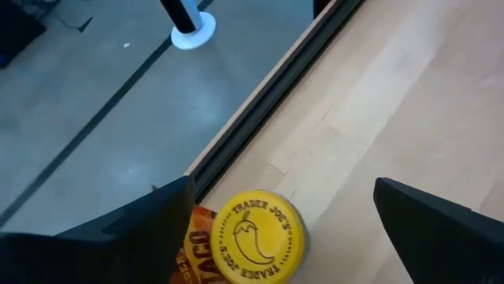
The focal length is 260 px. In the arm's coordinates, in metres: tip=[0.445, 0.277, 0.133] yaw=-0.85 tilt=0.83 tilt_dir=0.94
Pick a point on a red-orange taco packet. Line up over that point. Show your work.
Red-orange taco packet: pixel (191, 254)
Where the gripper would land: (284, 199)
Offset right in the image: about -0.055 m
Offset up in the image: about -0.023 m
Image right, in the arm's axes = (cos(yaw), sin(yaw)) = (cos(-0.85), sin(-0.85)) = (0.660, -0.751)
Image up, in the arm's axes = (-sin(yaw), cos(yaw)) = (0.751, 0.660)
Move = offset right * image right + offset up * image up = -0.055 * (0.660, -0.751) + (-0.023) * (0.751, 0.660) = (-0.054, 0.026) m
Goal = tip + move = (0.445, 0.277) + (-0.054, 0.026) = (0.391, 0.303) m
Length of the move = sqrt((-0.054)^2 + 0.026^2) = 0.060 m
Lined up before the move (within 0.02 m)? 0.060 >= 0.02, so no
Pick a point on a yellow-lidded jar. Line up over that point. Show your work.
Yellow-lidded jar: pixel (255, 236)
Where the gripper would land: (284, 199)
Offset right in the image: about -0.016 m
Offset up in the image: about -0.017 m
Image right, in the arm's axes = (cos(yaw), sin(yaw)) = (cos(-0.85), sin(-0.85)) = (0.660, -0.751)
Image up, in the arm's axes = (-sin(yaw), cos(yaw)) = (0.751, 0.660)
Move = offset right * image right + offset up * image up = -0.016 * (0.660, -0.751) + (-0.017) * (0.751, 0.660) = (-0.023, 0.001) m
Goal = tip + move = (0.445, 0.277) + (-0.023, 0.001) = (0.422, 0.278) m
Length of the move = sqrt((-0.023)^2 + 0.001^2) = 0.023 m
Lined up before the move (within 0.02 m)? 0.023 >= 0.02, so no
